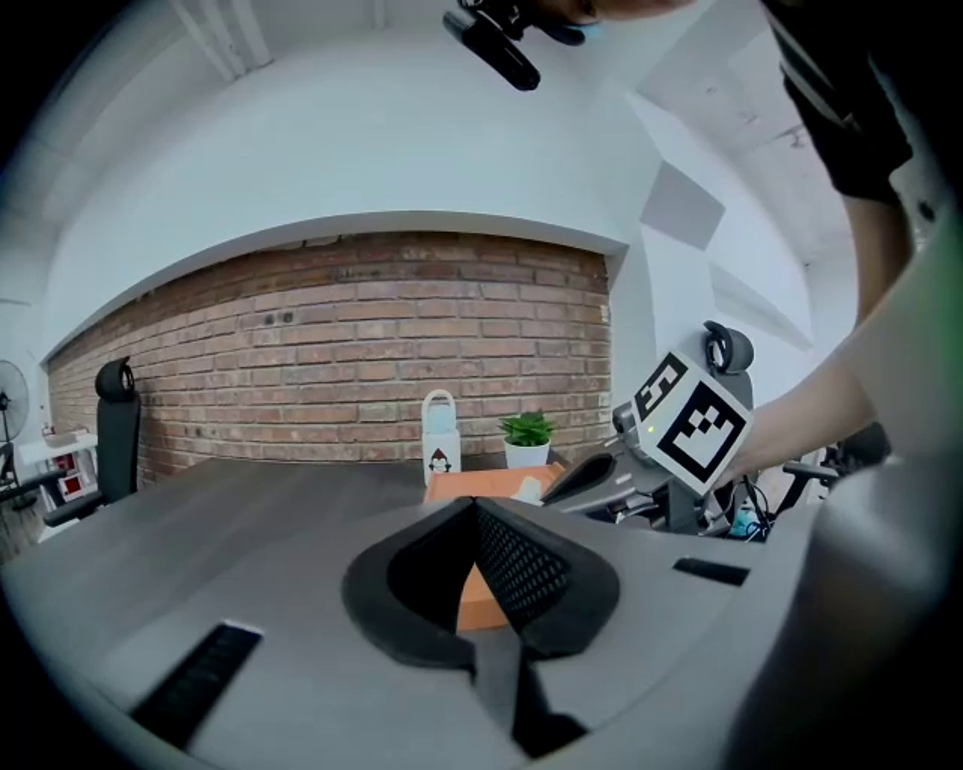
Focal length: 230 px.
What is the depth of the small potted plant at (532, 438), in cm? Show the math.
True size ≈ 10.8 cm
Endpoints: (504, 443), (550, 436)
Size in pixels = √((550 − 504)² + (443 − 436)²) = 47 px
Depth = focal length × true size ÷ size in pixels = 230 × 10.8 ÷ 47 = 52.9 cm
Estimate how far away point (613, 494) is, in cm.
15.2
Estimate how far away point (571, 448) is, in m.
0.760
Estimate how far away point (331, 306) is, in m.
0.587
